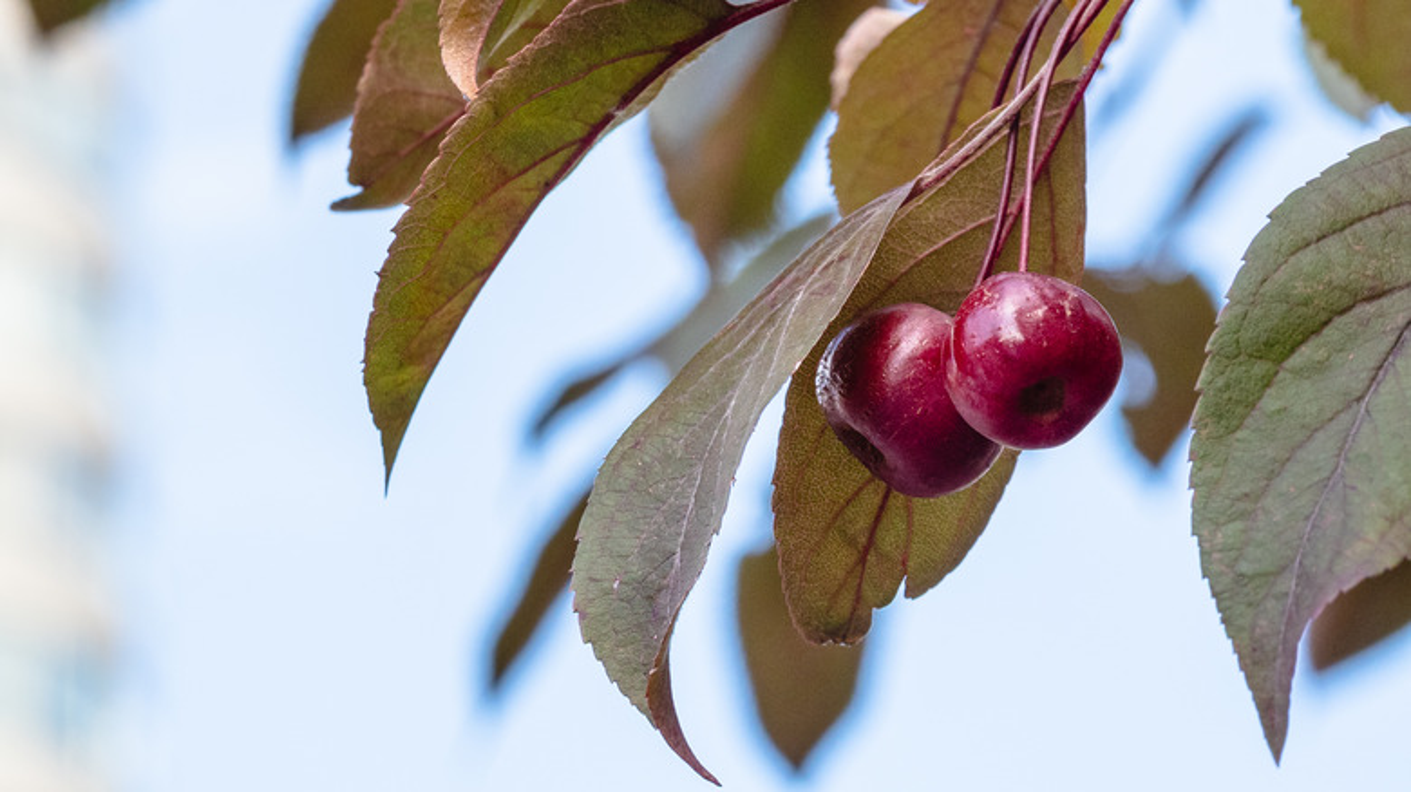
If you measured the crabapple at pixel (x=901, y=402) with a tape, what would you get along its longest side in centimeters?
Physically, the crabapple at pixel (x=901, y=402) is about 2.1 cm in length.

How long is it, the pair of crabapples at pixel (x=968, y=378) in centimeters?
The estimate for the length of the pair of crabapples at pixel (x=968, y=378) is 3.2 cm.

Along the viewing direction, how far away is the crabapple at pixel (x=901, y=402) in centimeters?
From the viewpoint of this photo, the crabapple at pixel (x=901, y=402) is 27.1 cm away.

